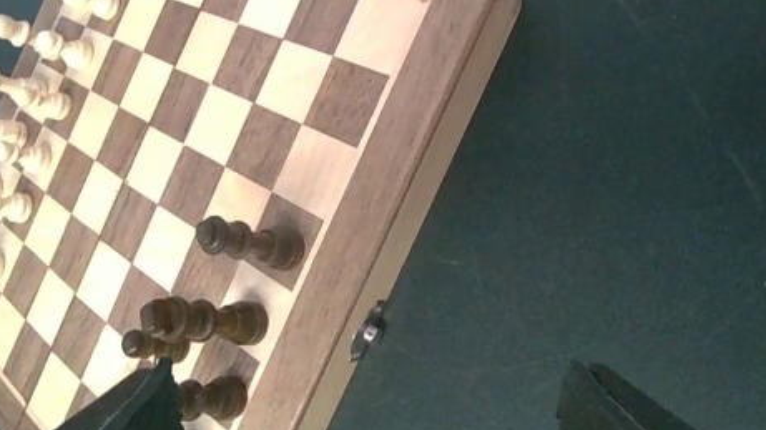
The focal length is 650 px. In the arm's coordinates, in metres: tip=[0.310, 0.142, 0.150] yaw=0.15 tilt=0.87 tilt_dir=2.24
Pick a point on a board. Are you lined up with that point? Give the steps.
Board: at (288, 73)
Going straight down, the gripper lands at: (586, 375)
Offset right in the picture ≈ -0.106 m
Offset up in the picture ≈ 0.122 m
Picture right, in the arm's axes = (cos(yaw), sin(yaw)) = (cos(0.15), sin(0.15)) = (0.989, 0.149)
Picture up, in the arm's axes = (-sin(yaw), cos(yaw)) = (-0.149, 0.989)
Move = offset right × picture right + offset up × picture up = -0.106 × (0.989, 0.149) + 0.122 × (-0.149, 0.989) = (-0.123, 0.105) m
Target = tip + move = (0.310, 0.142) + (-0.123, 0.105) = (0.187, 0.247) m
Distance to move = √((-0.123)² + 0.105²) = 0.162 m
Lined up (within 0.02 m)? 0.162 ≥ 0.02, so no
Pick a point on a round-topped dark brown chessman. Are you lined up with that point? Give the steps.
Round-topped dark brown chessman: at (278, 246)
Going straight down, the gripper lands at: (586, 375)
Offset right in the picture ≈ -0.100 m
Offset up in the picture ≈ 0.046 m
Picture right, in the arm's axes = (cos(yaw), sin(yaw)) = (cos(0.15), sin(0.15)) = (0.989, 0.149)
Picture up, in the arm's axes = (-sin(yaw), cos(yaw)) = (-0.149, 0.989)
Move = offset right × picture right + offset up × picture up = -0.100 × (0.989, 0.149) + 0.046 × (-0.149, 0.989) = (-0.106, 0.031) m
Target = tip + move = (0.310, 0.142) + (-0.106, 0.031) = (0.204, 0.173) m
Distance to move = √((-0.106)² + 0.031²) = 0.110 m
Lined up (within 0.02 m)? 0.110 ≥ 0.02, so no
